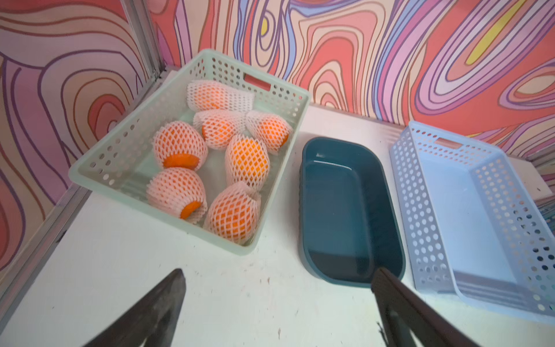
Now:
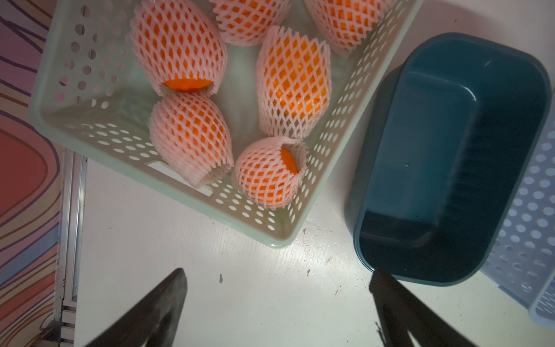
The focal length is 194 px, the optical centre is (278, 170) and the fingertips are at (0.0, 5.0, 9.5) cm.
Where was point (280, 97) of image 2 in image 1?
[240, 164]
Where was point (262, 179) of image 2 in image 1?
[229, 205]
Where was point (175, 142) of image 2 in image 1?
[169, 183]
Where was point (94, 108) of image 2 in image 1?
[105, 181]
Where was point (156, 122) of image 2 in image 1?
[157, 176]
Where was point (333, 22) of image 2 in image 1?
[265, 136]
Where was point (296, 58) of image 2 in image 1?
[247, 146]
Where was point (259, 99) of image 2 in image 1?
[226, 169]
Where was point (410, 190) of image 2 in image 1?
[341, 231]
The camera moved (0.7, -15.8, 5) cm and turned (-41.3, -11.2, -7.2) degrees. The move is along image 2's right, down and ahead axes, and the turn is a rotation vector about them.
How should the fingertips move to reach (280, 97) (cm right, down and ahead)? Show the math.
Match in image 1: (240, 164)
Lens distortion: small
Without the rotation = (240, 164) rotated by (41.3, 11.2, 7.2) degrees = (286, -14)
Disparity in y = -14 - 97 = -111 px
Pixels from centre = -14 - 170 = -184 px
Depth = (focal length * move down - pixels from centre * move ahead) / disparity = (194 * (-15.8) - (-184) * 5) / (-111) = (-3065.2 - (-920)) / (-111) = -2145.2 / (-111) = 19.3 cm
Right of the camera ~ 0.3 cm
Down from the camera ~ -6.8 cm
Offset = (right, down, depth) - fingertips = (0.3, -6.8, 19.3) - (0.0, 5.0, 9.5) = (0.3, -11.8, 9.8) cm
Would the fingertips close on that exact spot? no
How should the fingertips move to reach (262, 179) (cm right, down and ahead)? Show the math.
Match in image 1: (229, 205)
Lens distortion: small
Without the rotation = (229, 205) rotated by (41.3, 11.2, 7.2) degrees = (271, 49)
Disparity in y = 49 - 179 = -130 px
Pixels from centre = 49 - 170 = -121 px
Depth = (focal length * move down - pixels from centre * move ahead) / disparity = (194 * (-15.8) - (-121) * 5) / (-130) = (-3065.2 - (-605)) / (-130) = -2460.2 / (-130) = 18.9 cm
Right of the camera = (x - centre x) * depth / focal length = (262 - 278) * 18.9 / 194 = -1.6 cm
Down from the camera = (y - centre y) * depth / focal length = (179 - 170) * 18.9 / 194 = 0.9 cm
Offset = (right, down, depth) - fingertips = (-1.6, 0.9, 18.9) - (0.0, 5.0, 9.5) = (-1.6, -4.1, 9.4) cm
Would the fingertips close on that exact spot? no
